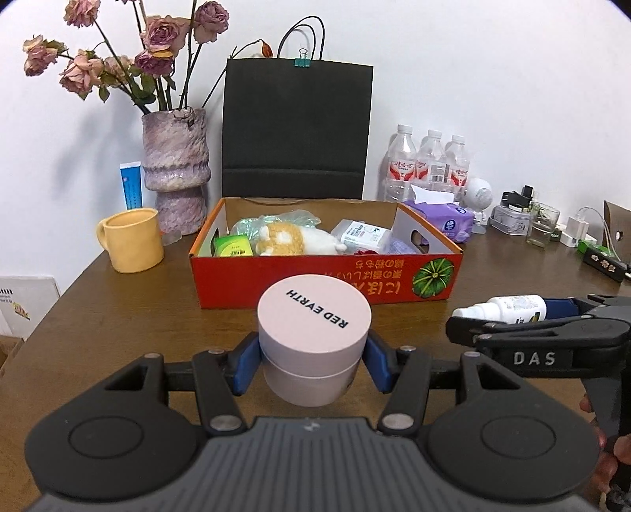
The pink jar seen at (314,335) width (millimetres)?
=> around 47 millimetres
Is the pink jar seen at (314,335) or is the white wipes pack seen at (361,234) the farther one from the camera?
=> the white wipes pack
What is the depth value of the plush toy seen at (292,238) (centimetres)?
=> around 37.3 centimetres
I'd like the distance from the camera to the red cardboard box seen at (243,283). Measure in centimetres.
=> around 32.0 centimetres
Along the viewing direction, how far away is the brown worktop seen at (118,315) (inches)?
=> around 12.0 inches
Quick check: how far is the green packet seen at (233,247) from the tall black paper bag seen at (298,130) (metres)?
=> around 0.231 metres
